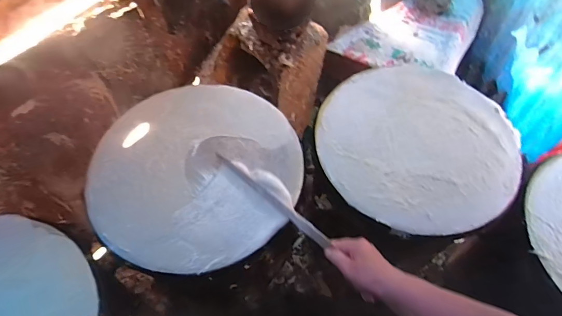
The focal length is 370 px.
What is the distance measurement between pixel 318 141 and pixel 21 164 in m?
0.685

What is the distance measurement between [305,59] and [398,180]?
0.427 metres

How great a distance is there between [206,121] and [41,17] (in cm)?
38.6

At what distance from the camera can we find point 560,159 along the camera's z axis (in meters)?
0.715

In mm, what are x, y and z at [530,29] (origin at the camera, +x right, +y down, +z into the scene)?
(778, -401, 1122)

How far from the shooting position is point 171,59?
102.5cm

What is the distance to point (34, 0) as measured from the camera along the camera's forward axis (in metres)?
0.713

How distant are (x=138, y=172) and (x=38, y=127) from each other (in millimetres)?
364

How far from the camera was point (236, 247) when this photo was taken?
602mm

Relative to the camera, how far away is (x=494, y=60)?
4.196 ft

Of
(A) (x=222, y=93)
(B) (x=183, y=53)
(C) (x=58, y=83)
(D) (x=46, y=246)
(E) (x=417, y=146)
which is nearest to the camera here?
(D) (x=46, y=246)

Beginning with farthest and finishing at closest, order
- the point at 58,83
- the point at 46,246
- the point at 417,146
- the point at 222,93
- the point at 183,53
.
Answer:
the point at 183,53, the point at 58,83, the point at 222,93, the point at 417,146, the point at 46,246

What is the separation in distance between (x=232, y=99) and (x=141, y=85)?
37.5 cm

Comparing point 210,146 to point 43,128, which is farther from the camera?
point 43,128

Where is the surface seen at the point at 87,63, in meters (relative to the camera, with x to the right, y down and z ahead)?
(-0.431, -0.211, 0.839)

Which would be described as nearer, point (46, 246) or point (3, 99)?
point (46, 246)

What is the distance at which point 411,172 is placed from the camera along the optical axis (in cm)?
65.0

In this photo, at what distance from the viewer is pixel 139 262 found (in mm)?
585

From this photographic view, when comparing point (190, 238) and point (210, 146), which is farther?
point (210, 146)

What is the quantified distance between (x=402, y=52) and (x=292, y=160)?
53.6cm

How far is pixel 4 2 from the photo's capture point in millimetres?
687

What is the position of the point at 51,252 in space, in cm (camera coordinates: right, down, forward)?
(-36.0, 14.8, 59.3)

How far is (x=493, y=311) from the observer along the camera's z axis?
423mm
